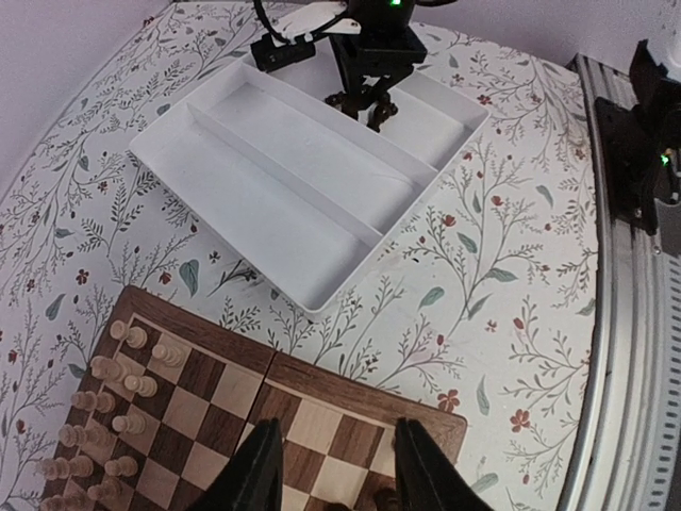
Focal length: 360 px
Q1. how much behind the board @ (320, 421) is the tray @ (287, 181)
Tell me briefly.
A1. About 96 mm further away.

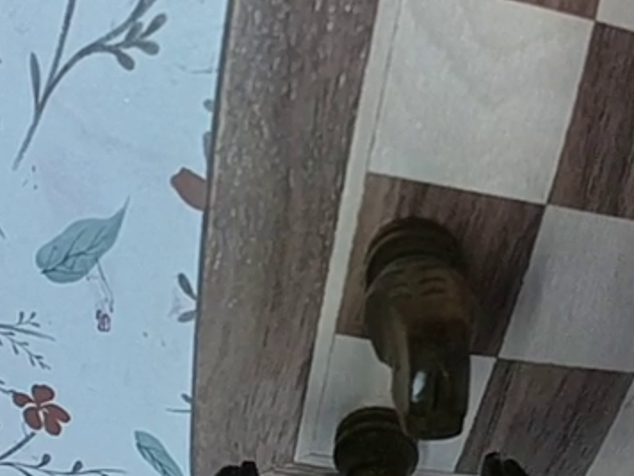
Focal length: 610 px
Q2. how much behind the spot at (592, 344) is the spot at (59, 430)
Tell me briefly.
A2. About 56 mm further away.

